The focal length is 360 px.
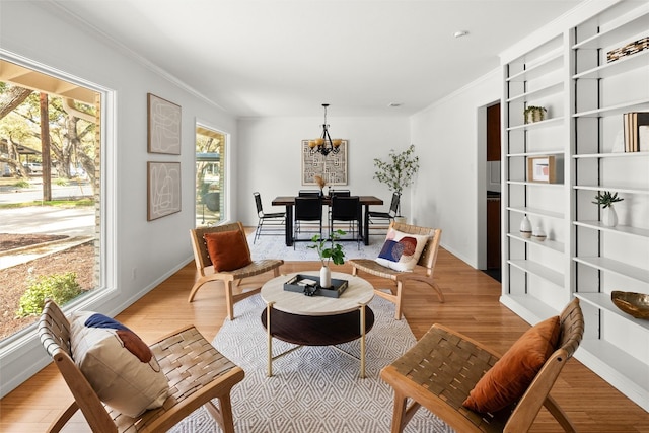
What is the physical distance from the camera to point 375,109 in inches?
276

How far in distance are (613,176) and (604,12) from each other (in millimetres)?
1111

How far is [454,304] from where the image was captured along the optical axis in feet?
11.6

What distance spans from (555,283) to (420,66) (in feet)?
8.85

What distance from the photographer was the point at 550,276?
3.06 metres

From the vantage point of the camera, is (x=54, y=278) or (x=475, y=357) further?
(x=54, y=278)

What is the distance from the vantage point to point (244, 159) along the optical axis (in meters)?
8.33

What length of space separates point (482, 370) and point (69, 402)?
2297mm

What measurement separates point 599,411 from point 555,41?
108 inches

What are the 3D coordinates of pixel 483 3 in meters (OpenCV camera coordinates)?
(1.14, -1.53, 2.58)

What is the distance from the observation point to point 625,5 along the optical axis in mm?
2293

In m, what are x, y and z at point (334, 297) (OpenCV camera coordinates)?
(0.07, 0.58, 2.55)

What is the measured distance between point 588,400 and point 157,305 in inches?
138

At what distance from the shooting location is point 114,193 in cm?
332

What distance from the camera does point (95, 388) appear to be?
129cm

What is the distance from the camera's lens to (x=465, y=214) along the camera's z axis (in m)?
5.21

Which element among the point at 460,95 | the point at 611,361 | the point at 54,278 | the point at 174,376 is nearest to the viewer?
the point at 174,376

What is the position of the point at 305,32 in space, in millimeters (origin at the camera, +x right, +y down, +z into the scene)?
(-163, -1591, 3105)

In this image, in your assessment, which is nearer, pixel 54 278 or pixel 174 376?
pixel 174 376

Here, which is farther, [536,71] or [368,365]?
[536,71]

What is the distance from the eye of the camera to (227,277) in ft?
10.7

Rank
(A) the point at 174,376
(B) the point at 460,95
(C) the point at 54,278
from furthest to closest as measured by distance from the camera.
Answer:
(B) the point at 460,95 → (C) the point at 54,278 → (A) the point at 174,376

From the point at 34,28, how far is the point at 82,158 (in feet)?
3.44
